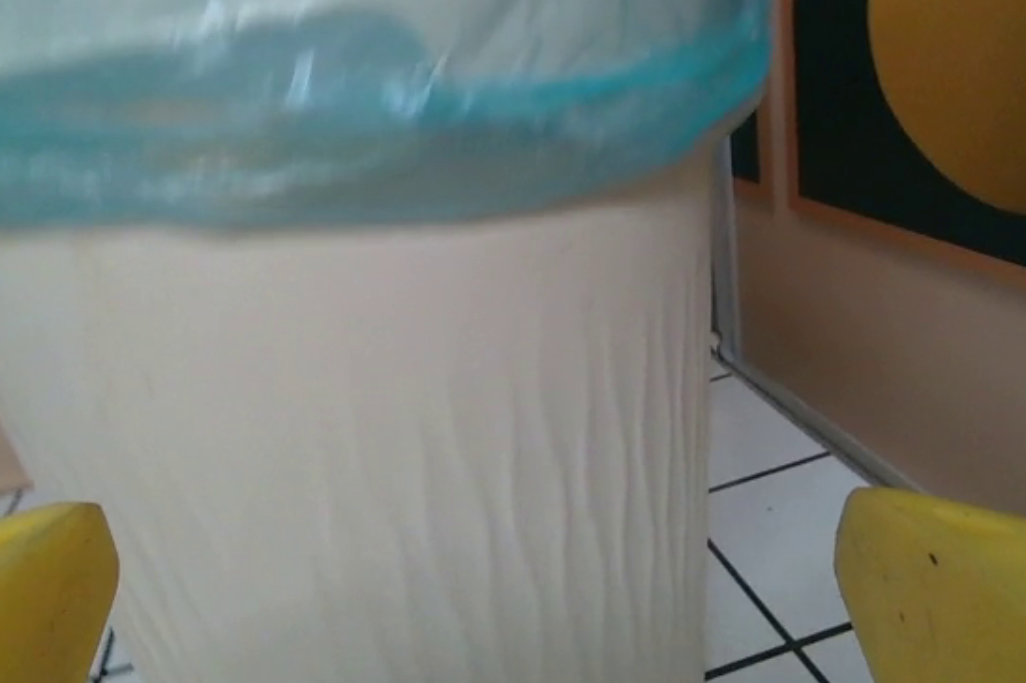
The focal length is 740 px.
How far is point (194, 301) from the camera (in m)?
0.14
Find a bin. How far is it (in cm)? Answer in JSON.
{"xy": [392, 462], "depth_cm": 15.9}
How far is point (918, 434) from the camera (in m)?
0.42
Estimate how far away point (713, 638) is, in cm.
31.1
